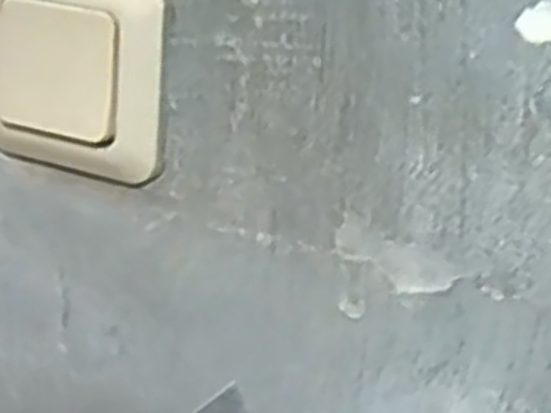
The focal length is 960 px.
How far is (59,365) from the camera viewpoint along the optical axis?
41.4 centimetres

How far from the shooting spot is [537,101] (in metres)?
0.299

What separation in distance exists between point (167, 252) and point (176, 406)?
66mm

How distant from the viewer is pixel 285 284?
0.355 metres

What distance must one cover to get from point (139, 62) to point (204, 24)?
0.027 meters

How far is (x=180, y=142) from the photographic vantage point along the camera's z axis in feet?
1.153

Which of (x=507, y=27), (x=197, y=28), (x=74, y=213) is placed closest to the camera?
(x=507, y=27)

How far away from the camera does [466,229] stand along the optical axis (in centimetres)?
32.1

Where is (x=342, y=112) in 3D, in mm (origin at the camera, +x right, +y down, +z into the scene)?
(23, -32, 323)

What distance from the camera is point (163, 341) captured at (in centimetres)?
38.8

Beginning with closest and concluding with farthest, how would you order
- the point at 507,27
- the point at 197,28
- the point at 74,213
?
the point at 507,27 < the point at 197,28 < the point at 74,213

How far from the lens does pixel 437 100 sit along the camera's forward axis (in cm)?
31.0

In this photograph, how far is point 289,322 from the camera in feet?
1.179

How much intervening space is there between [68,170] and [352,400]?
14.0 cm

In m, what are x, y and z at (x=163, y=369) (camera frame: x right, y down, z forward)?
(-0.046, 0.067, 0.392)

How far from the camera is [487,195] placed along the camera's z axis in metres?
0.314

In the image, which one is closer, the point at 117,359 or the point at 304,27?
the point at 304,27

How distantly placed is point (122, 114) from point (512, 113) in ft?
0.447

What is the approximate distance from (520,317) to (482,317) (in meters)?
0.013

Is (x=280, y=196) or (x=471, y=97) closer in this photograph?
(x=471, y=97)

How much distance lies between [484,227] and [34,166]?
7.03 inches

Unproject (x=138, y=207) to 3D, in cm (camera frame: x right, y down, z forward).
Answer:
(-5.3, 0.0, 36.8)
